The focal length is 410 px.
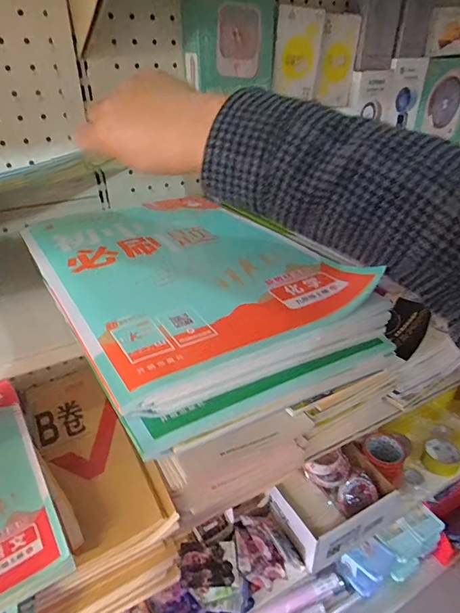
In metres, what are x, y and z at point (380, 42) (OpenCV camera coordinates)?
(0.221, -0.386, 0.603)

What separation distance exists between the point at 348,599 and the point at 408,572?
0.19 metres

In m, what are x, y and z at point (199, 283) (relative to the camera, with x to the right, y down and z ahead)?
(-0.023, -0.017, 0.311)

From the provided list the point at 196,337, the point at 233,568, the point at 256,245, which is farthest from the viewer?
the point at 233,568

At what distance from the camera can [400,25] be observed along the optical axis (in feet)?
1.97

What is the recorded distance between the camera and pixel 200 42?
0.48 m

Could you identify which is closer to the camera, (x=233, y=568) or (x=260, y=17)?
(x=260, y=17)

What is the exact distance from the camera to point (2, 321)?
34.1cm

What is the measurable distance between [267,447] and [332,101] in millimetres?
512

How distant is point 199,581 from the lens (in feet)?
2.38

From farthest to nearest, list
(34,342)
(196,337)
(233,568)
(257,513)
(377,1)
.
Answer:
(257,513) → (233,568) → (377,1) → (34,342) → (196,337)

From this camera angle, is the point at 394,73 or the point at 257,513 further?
the point at 257,513

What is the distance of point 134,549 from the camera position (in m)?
0.44

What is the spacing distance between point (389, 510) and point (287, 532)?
0.22 meters

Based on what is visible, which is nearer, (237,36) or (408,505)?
(237,36)

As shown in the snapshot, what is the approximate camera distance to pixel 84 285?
310 millimetres

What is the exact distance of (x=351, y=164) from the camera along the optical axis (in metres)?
0.25

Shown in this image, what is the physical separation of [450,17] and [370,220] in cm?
61.6

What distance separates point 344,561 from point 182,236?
115.9cm

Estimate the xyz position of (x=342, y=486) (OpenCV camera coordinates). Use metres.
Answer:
(0.233, 0.373, 0.850)

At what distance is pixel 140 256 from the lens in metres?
0.35

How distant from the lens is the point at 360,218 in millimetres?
258

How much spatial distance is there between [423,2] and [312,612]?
51.96 inches
